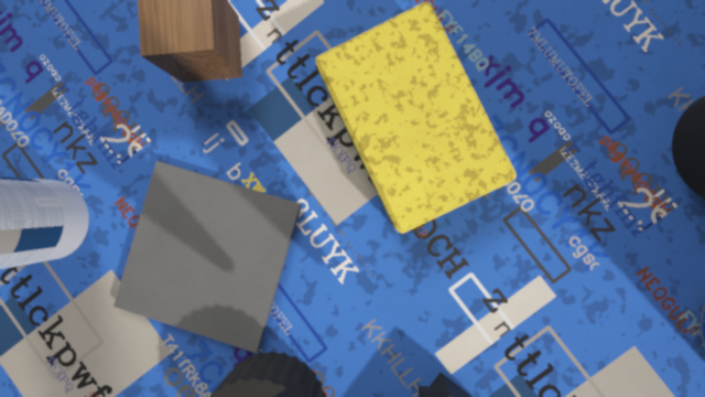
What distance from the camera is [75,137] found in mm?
184

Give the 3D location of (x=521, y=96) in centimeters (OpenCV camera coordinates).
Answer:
(8.5, -5.2, 17.2)

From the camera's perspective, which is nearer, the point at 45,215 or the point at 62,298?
the point at 45,215

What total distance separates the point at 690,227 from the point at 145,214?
10.74 inches

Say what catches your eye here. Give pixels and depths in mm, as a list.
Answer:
- cube (191, 39): 147 mm
- sponge (414, 118): 149 mm
- tile (207, 256): 174 mm

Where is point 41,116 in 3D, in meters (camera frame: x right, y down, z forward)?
(-0.169, -0.045, 0.185)

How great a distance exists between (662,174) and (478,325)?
0.117m

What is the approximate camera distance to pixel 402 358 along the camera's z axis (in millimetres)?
173

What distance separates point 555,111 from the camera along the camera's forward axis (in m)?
0.171

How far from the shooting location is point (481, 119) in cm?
14.7

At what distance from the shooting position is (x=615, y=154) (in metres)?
0.169

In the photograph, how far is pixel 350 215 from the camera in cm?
17.6

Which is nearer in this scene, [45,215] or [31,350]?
[45,215]

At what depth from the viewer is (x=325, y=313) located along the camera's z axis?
0.175 metres

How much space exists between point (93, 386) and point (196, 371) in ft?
0.188

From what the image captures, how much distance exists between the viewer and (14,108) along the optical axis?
0.186m

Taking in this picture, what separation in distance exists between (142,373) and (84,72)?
164 mm
